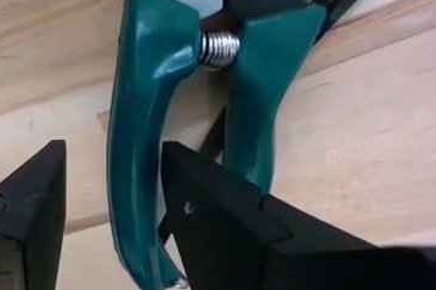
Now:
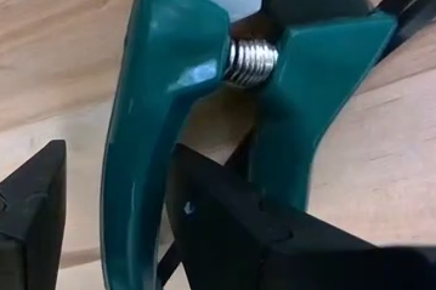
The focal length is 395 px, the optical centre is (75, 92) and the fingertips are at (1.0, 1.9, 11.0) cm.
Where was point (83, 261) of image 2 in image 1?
[90, 225]
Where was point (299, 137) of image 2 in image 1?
[262, 109]
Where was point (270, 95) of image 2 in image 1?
[236, 74]
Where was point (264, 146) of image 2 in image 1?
[235, 121]
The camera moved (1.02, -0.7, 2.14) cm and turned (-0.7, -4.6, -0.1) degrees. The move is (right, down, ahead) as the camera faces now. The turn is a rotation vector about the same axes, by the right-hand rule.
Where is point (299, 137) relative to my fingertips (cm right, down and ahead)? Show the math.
Match in image 1: (262, 109)
Lens distortion: small
With the camera's turn undone = (262, 109) rotated by (0.7, 4.6, 0.1) degrees = (302, 105)
Shift in y = 105 - 137 = -32 px
Pixels from centre = 105 - 92 = 13 px
Depth = (focal length · move down - pixels from centre · move ahead) / shift = (395 · (-0.7) - 13 · 2.14) / (-32) = (-276.5 - 27.82) / (-32) = -304.32 / (-32) = 9.5 cm
Right of the camera = (x - centre x) · depth / focal length = (299 - 75) · 9.5 / 395 = 5.4 cm
Down from the camera = (y - centre y) · depth / focal length = (137 - 92) · 9.5 / 395 = 1.1 cm
Offset = (right, down, depth) - fingertips = (5.4, 1.1, 9.5) - (1.0, 1.9, 11.0) = (4.4, -0.8, -1.5) cm
Between the fingers? maybe
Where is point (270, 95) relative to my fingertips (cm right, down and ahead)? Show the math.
Match in image 1: (236, 74)
Lens distortion: small
With the camera's turn undone = (236, 74) rotated by (0.7, 4.6, 0.1) degrees = (274, 69)
Shift in y = 69 - 95 = -26 px
Pixels from centre = 69 - 92 = -23 px
Depth = (focal length · move down - pixels from centre · move ahead) / shift = (395 · (-0.7) - (-23) · 2.14) / (-26) = (-276.5 - (-49.22)) / (-26) = -227.28 / (-26) = 8.7 cm
Right of the camera = (x - centre x) · depth / focal length = (270 - 75) · 8.7 / 395 = 4.3 cm
Down from the camera = (y - centre y) · depth / focal length = (95 - 92) · 8.7 / 395 = 0.1 cm
Offset = (right, down, depth) - fingertips = (4.3, 0.1, 8.7) - (1.0, 1.9, 11.0) = (3.3, -1.8, -2.3) cm
Between the fingers? no
